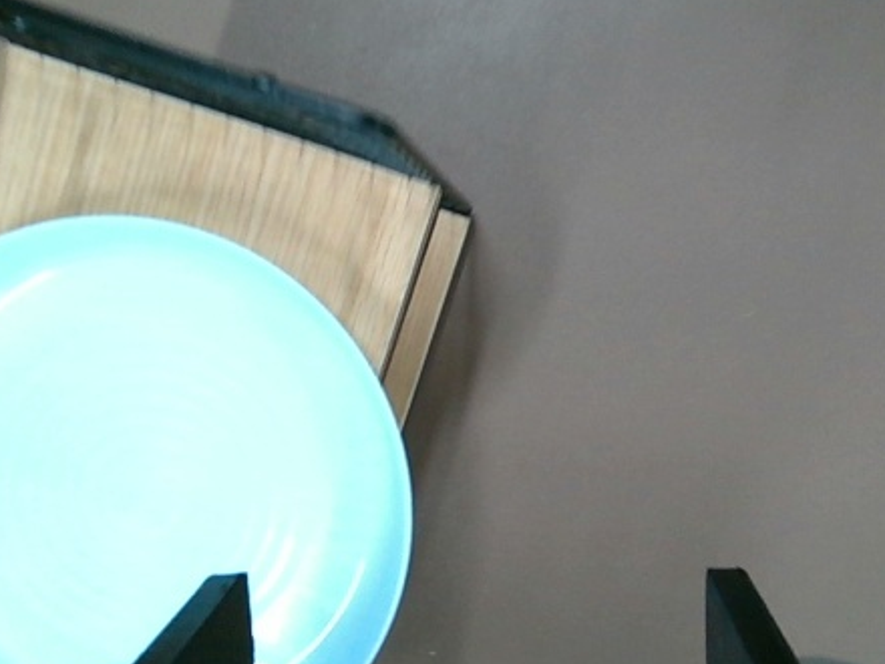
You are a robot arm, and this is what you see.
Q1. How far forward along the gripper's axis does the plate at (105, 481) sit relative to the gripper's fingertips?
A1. Approximately 3.6 in.

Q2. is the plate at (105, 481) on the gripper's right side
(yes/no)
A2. No.

